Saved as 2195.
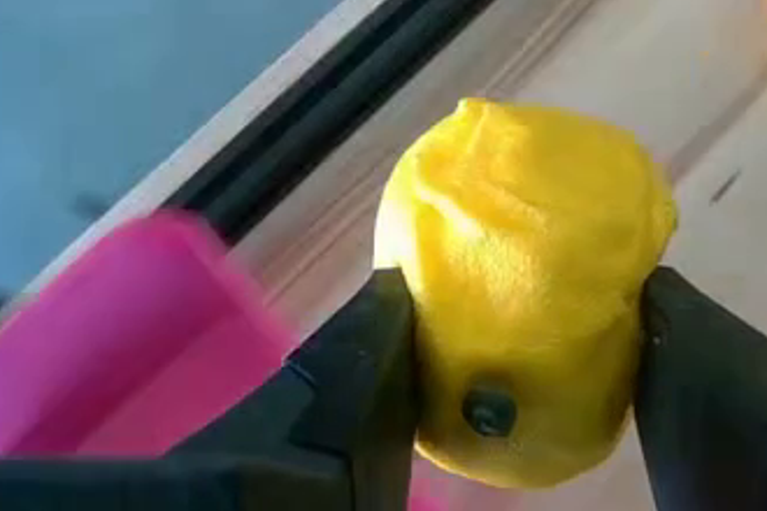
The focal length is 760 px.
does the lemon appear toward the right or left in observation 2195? right
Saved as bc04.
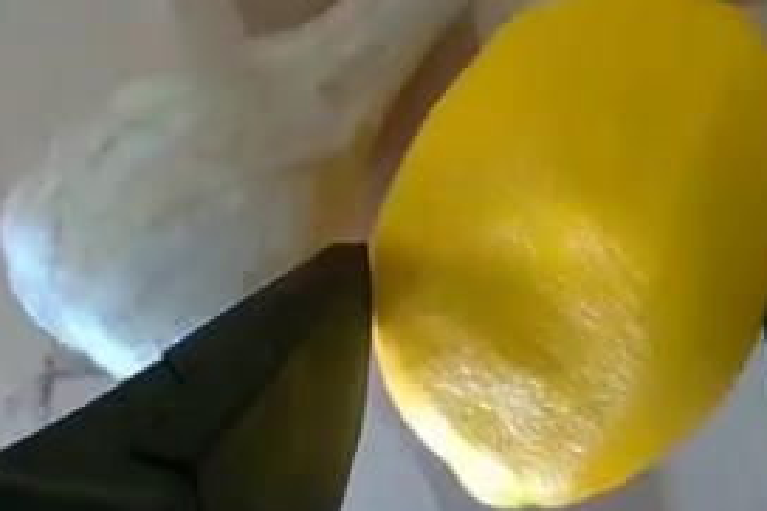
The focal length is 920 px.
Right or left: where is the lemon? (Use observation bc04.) right
